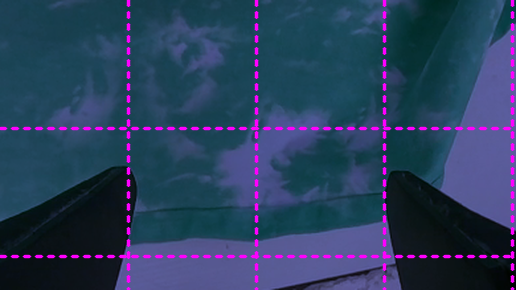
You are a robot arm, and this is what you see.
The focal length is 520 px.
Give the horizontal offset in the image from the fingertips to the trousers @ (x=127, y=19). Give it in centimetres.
7.0 to the left

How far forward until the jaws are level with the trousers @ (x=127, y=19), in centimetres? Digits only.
11.8

